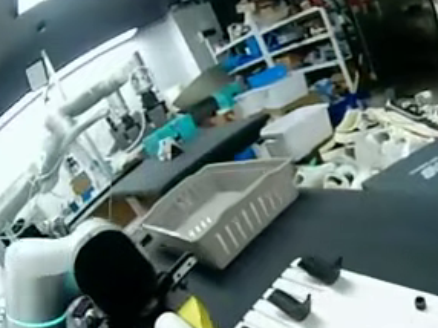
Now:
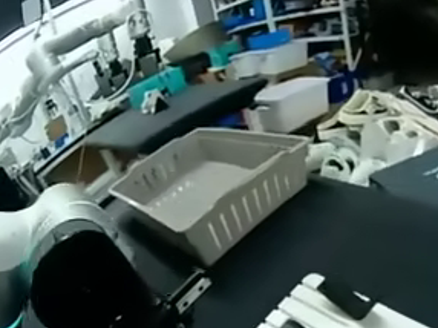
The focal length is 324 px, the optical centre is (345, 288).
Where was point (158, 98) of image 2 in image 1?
[172, 145]
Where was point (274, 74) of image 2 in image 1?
[279, 107]
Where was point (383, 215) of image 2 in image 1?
[357, 207]
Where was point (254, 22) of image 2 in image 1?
[252, 60]
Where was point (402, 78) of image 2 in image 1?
[402, 92]
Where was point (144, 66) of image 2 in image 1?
[154, 118]
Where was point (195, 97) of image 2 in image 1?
[206, 139]
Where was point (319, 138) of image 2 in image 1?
[322, 160]
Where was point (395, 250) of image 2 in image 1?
[365, 231]
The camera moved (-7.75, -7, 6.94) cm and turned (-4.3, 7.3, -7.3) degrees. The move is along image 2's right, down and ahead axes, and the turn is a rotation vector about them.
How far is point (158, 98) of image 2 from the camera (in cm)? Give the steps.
Same point in image 1: (172, 145)
Lens distortion: too large to triangulate
Depth by eye ≈ 118.1 cm
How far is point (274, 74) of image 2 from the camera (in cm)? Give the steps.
Same point in image 1: (279, 107)
Lens distortion: too large to triangulate
Depth by eye ≈ 209.7 cm
